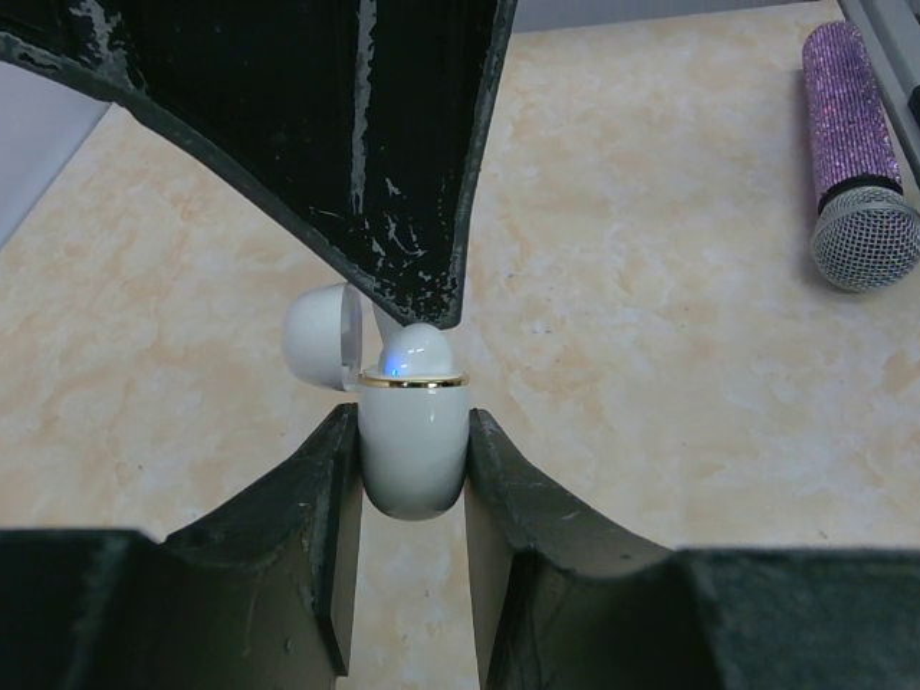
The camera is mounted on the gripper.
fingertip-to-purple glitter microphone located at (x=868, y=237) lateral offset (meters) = right by 0.238
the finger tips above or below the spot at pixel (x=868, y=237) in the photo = below
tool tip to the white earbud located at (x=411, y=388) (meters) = 0.035
